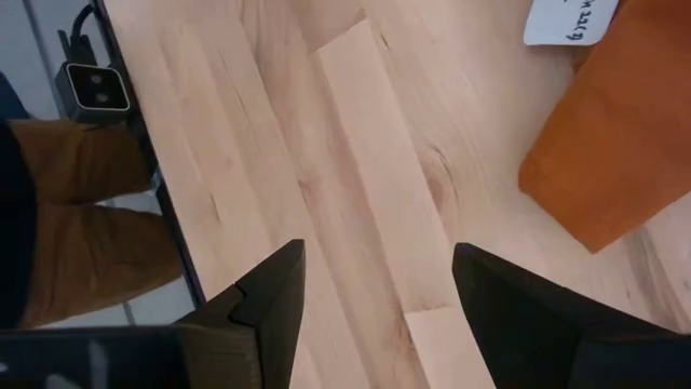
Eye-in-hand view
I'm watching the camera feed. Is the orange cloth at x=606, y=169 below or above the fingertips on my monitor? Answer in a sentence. In the 2D image, the orange cloth at x=606, y=169 is above the fingertips.
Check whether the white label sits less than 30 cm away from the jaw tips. Yes
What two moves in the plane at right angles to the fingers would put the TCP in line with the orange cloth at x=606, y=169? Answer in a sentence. Relative to where the gripper currently aims, the orange cloth at x=606, y=169 lies 10.4 cm right and 1.4 cm up.
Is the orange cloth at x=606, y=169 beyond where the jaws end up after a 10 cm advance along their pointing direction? No
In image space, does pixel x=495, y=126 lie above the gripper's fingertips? Yes.
